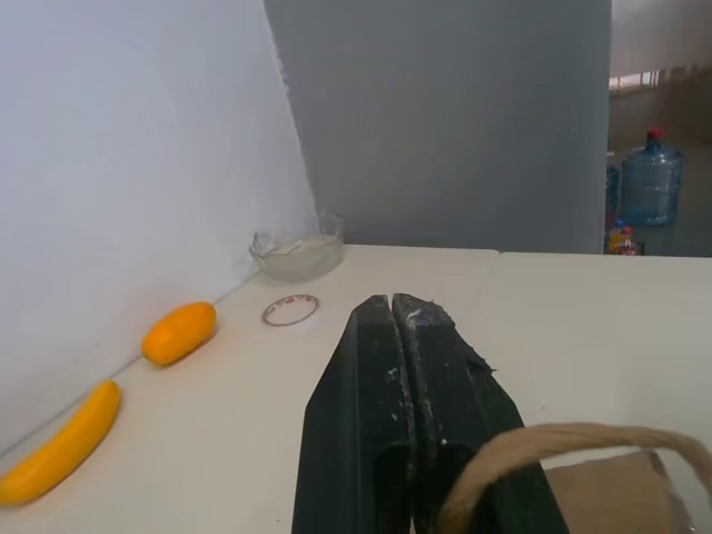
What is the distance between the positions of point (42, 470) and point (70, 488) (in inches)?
1.28

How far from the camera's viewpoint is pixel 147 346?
0.60m

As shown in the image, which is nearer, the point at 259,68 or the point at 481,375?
the point at 481,375

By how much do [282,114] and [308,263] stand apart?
1.058ft

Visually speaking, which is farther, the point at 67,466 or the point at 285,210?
the point at 285,210

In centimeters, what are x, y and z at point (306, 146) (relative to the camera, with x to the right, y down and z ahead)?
(-10.9, -24.7, 91.2)

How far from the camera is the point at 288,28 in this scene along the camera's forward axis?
2.633 ft

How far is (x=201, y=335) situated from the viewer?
630 mm

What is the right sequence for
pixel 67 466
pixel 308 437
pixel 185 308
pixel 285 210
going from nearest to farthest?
1. pixel 308 437
2. pixel 67 466
3. pixel 185 308
4. pixel 285 210

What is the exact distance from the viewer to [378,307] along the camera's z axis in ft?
0.29

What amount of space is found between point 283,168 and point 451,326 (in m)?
0.85

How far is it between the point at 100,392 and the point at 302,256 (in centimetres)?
35.1

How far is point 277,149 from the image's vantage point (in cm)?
86.8

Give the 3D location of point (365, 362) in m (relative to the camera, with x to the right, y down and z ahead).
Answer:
(0.001, 0.015, 0.069)

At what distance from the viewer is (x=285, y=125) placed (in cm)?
88.1

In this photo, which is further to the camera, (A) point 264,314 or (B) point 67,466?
(A) point 264,314

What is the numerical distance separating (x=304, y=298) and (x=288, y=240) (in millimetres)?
228

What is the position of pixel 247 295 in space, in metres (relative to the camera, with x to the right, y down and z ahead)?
(-0.191, 0.051, 0.757)

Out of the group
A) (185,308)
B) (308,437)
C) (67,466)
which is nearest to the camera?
(308,437)

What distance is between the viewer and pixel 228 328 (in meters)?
0.66

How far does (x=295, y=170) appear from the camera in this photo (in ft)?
3.00

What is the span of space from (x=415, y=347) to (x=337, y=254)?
28.68 inches

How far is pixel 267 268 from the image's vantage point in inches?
30.11
